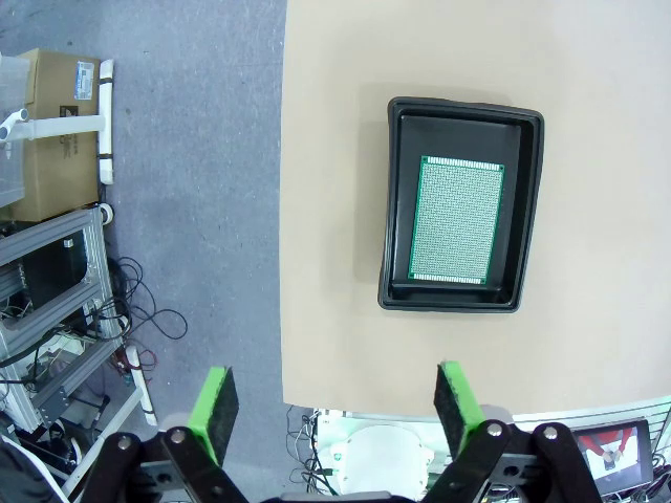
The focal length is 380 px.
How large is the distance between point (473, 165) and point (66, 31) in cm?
172.0

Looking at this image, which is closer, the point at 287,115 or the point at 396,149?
the point at 396,149

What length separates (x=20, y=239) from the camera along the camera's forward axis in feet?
2.780

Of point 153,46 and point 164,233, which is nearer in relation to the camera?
point 153,46

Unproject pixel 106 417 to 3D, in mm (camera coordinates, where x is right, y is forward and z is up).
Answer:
(-1298, 1711, -914)

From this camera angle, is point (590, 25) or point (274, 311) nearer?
point (590, 25)

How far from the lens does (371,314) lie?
38.8cm

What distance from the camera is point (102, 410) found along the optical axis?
66.02 inches

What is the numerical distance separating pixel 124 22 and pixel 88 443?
199.5 centimetres

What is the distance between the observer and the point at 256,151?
120.7 cm

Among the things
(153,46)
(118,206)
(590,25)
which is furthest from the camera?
(118,206)

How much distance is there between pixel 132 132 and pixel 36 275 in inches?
27.95

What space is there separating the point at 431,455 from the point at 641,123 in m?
0.618

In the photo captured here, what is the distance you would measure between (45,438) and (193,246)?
1532mm

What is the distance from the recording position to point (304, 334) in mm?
404

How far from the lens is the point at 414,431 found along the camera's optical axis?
1.959 ft

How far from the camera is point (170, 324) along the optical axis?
4.871ft

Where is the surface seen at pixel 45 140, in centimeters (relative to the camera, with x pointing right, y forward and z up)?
(-97.0, 94.7, 38.2)

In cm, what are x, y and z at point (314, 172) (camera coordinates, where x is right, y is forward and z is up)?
(-2.1, 34.5, 7.8)

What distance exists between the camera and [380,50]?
0.992ft

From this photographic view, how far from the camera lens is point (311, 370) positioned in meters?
0.419

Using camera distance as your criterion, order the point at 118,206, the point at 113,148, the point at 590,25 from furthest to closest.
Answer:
the point at 118,206 > the point at 113,148 > the point at 590,25

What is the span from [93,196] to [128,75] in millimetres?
486
